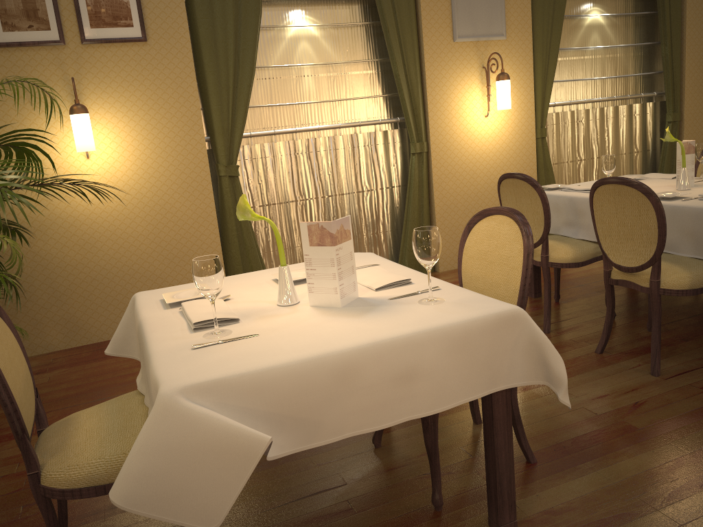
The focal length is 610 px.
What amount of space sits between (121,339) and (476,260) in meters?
1.43

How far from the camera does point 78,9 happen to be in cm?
393

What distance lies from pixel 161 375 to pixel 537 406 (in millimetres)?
1837

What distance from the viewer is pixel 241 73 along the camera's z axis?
14.5 ft

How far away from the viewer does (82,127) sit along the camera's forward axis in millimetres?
3777

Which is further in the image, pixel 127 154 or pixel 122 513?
pixel 127 154

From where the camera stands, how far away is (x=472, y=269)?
2.41 meters

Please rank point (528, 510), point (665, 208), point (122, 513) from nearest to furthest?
point (528, 510)
point (122, 513)
point (665, 208)

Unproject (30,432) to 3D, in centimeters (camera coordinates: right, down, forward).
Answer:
(-92, 48, 174)

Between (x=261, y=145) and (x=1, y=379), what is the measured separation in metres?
3.41

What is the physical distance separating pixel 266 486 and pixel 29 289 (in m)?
2.65

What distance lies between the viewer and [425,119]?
5.08 m

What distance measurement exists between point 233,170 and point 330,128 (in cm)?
90

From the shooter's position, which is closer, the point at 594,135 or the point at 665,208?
the point at 665,208

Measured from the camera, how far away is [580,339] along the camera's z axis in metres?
3.47

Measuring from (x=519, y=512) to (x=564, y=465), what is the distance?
35 cm

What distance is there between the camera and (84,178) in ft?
13.5

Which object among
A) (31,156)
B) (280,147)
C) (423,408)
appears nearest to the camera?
(423,408)

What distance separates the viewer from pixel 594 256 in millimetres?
3594

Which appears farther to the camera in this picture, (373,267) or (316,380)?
(373,267)

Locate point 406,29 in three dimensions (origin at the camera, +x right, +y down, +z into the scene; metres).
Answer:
(0.44, -1.87, 4.86)

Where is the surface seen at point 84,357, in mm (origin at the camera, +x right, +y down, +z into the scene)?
(-1762, 623, 4021)

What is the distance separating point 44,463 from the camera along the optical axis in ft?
5.63
